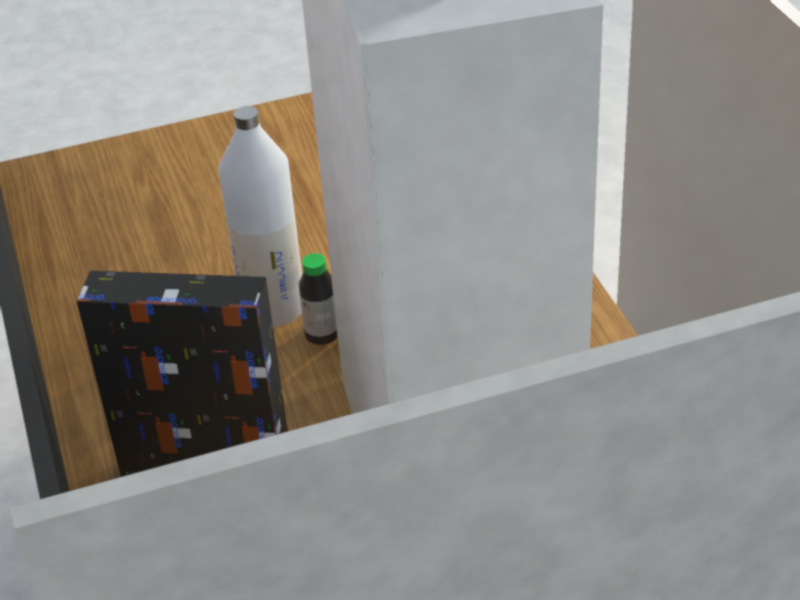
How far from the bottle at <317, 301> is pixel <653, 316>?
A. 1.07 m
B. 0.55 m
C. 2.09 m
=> A. 1.07 m
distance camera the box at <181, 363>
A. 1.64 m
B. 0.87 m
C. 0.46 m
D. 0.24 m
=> A. 1.64 m
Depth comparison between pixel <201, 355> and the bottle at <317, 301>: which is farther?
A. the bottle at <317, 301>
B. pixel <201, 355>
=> A. the bottle at <317, 301>
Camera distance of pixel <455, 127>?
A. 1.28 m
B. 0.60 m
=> A. 1.28 m
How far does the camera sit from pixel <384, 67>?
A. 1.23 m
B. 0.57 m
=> A. 1.23 m
